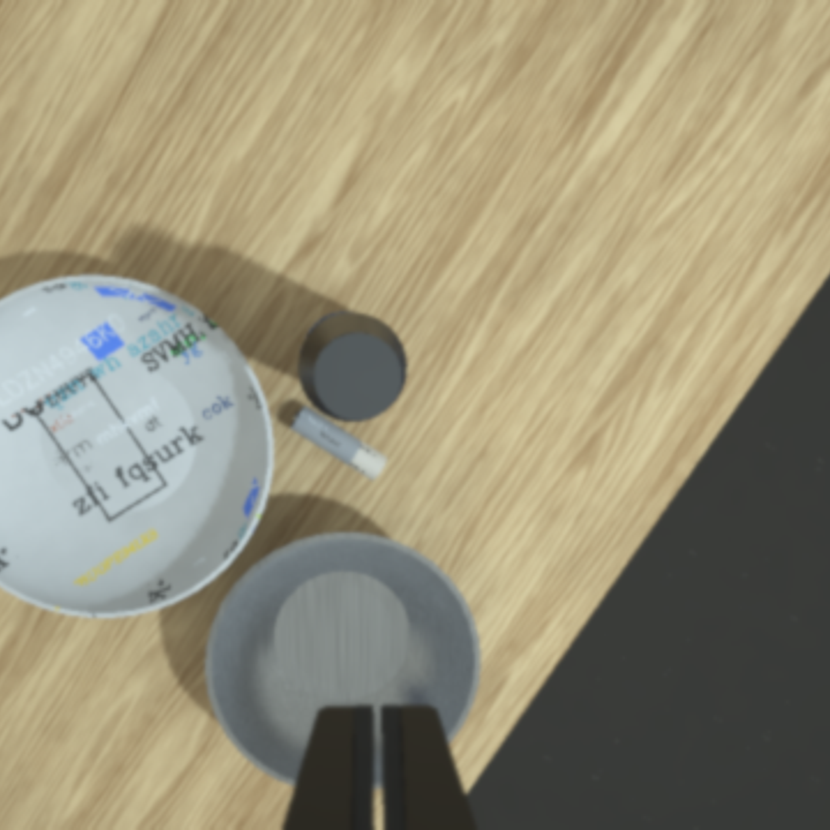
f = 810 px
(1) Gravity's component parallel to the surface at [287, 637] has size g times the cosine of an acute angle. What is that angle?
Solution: Around 87°
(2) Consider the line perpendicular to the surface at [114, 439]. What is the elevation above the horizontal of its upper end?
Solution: Around 90°
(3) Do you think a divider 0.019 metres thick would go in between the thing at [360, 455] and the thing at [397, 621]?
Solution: Yes
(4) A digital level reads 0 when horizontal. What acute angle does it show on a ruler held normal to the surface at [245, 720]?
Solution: Around 29°
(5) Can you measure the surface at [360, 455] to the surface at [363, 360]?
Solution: Around 0.134 metres
